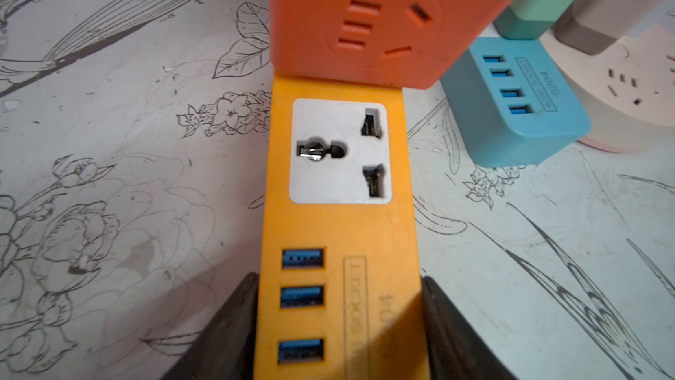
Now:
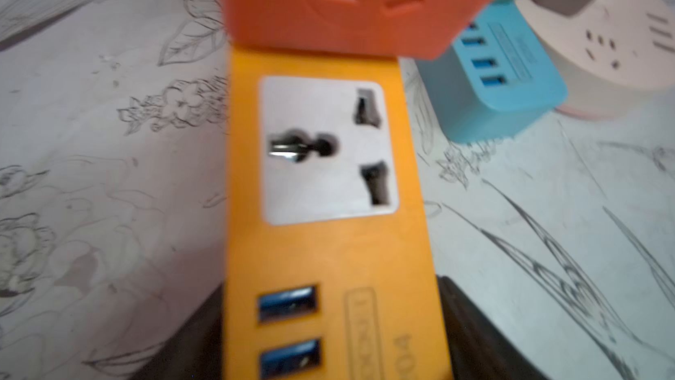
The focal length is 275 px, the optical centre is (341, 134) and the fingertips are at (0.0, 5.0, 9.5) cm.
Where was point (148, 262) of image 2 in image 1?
[199, 254]
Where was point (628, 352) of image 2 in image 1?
out of view
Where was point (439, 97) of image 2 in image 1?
[466, 122]
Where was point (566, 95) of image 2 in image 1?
[589, 127]
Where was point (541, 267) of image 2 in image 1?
[565, 291]
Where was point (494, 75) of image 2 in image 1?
[521, 105]
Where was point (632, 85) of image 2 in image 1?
[654, 122]
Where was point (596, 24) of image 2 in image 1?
[618, 63]
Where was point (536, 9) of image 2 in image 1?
[560, 47]
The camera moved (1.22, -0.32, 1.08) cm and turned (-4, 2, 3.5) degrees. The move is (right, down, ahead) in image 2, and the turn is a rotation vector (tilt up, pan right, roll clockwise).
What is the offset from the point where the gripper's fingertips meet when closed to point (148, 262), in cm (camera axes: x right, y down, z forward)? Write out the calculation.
In image 1: (199, 254)
Lens distortion: small
Corrected for the turn = (199, 254) rotated by (4, -2, -3.5) degrees = (198, 242)
Parallax in x = 198 - 148 = 50 px
Pixels from centre = 198 - 341 = -143 px
Depth = (focal length * move right - pixels from centre * move ahead) / parallax = (275 * 1.22 - (-143) * 1.08) / 50 = (335.5 - (-154.44)) / 50 = 489.94 / 50 = 9.8 cm
Right of the camera: about -6.9 cm
Down from the camera: about 4.3 cm
From the fingertips = (right, down, depth) - fingertips = (-6.9, 4.3, 9.8) - (0.0, 5.0, 9.5) = (-6.9, -0.7, 0.3) cm
Between the fingers? no
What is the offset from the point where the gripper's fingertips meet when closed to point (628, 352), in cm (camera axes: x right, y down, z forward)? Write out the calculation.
In image 1: out of view, so can't triangulate
Depth by eye: about 10.9 cm
Right of the camera: about 11.4 cm
Down from the camera: about 8.1 cm
From the fingertips = (right, down, depth) - fingertips = (11.4, 8.1, 10.9) - (0.0, 5.0, 9.5) = (11.4, 3.1, 1.4) cm
Between the fingers? no
